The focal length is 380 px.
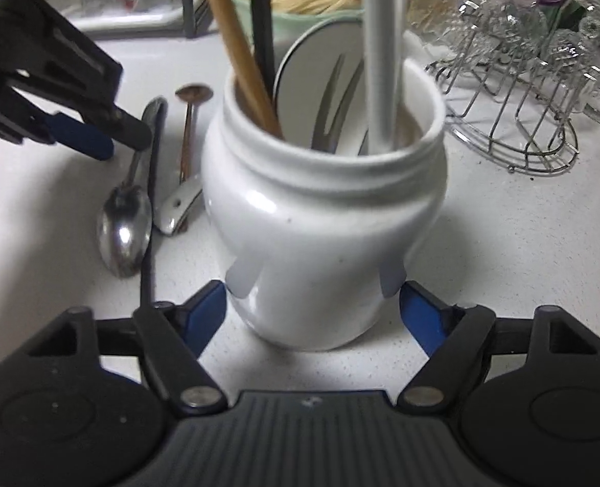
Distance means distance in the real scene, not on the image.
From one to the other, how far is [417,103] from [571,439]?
0.105 m

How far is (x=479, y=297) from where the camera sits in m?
0.205

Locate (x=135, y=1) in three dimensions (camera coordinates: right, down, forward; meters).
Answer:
(-0.194, -0.270, 0.339)

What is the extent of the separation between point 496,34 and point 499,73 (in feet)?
0.295

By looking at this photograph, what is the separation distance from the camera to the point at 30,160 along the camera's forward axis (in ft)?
0.793

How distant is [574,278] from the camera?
0.213 m

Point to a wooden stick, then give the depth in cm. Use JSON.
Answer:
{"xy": [221, 4], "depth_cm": 8.6}

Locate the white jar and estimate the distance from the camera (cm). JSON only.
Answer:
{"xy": [323, 228], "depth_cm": 9.8}

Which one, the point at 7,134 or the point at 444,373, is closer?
the point at 444,373

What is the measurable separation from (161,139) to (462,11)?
269mm

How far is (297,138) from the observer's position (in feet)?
0.400

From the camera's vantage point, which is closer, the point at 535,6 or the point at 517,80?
the point at 535,6

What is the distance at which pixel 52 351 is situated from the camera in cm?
7.3

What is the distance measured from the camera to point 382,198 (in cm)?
9.7

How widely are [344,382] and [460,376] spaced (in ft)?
0.402

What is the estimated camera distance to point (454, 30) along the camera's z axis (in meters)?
0.268

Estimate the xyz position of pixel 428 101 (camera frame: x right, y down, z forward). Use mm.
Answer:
(40, -43, 107)

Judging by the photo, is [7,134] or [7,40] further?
[7,134]

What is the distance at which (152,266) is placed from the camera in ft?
0.670

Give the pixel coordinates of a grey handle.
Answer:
(382, 14)
